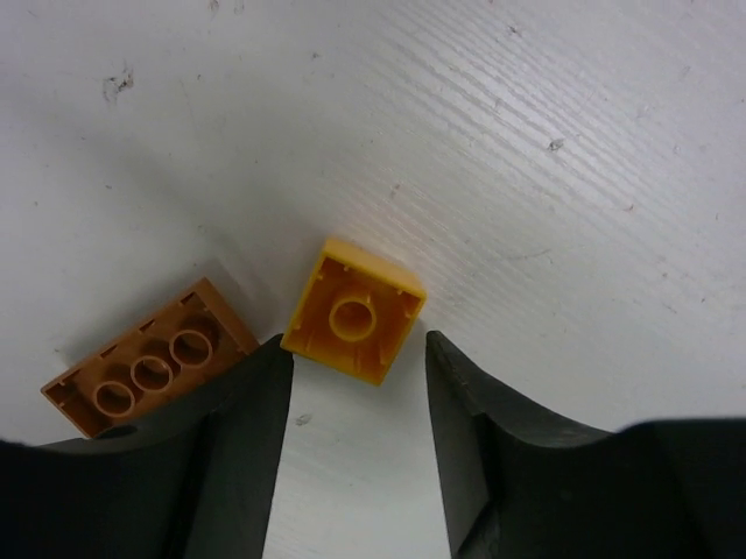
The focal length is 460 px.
If something struck the upside-down brown brick @ (150,360) on its right as seen in the photo, would the upside-down brown brick @ (150,360) move toward the middle or the edge of the frame?
the edge
To set a block down between the upside-down brown brick @ (150,360) and the upside-down yellow brick @ (353,326) in the image, which side of the upside-down yellow brick @ (353,326) should it go on, left or right?
left
